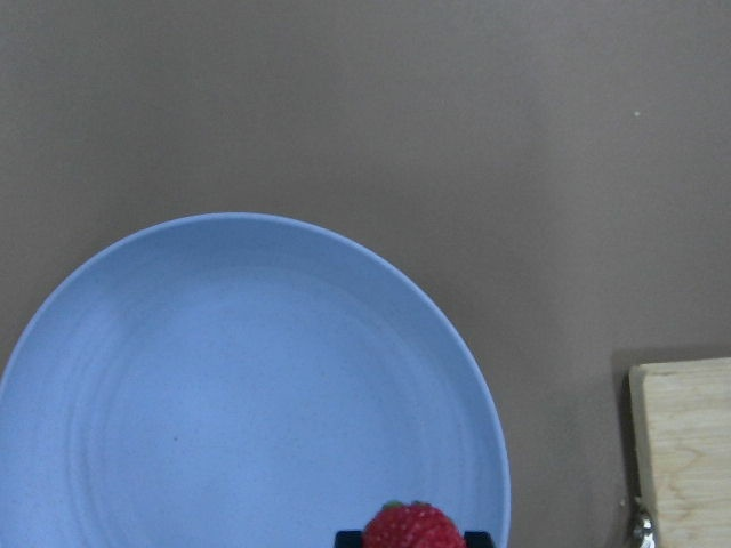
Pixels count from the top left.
Guess how far the point at column 497, row 280 is from the lens. [cm] A rough figure will do. Use a full sentence.
In camera coordinates, the point at column 497, row 280 has a depth of 23 cm.
Guess how far the point at column 433, row 232 is from the lens. [cm] A rough figure will do. Use a full sentence.
In camera coordinates, the point at column 433, row 232 has a depth of 24 cm.
Guess how far the point at column 302, row 175 is from the lens. [cm] A rough figure will do. Use a full sentence.
In camera coordinates, the point at column 302, row 175 has a depth of 25 cm.
Guess how far the point at column 427, row 397 is from the lens. [cm] A rough figure will do. Use a full sentence.
In camera coordinates, the point at column 427, row 397 has a depth of 23 cm.
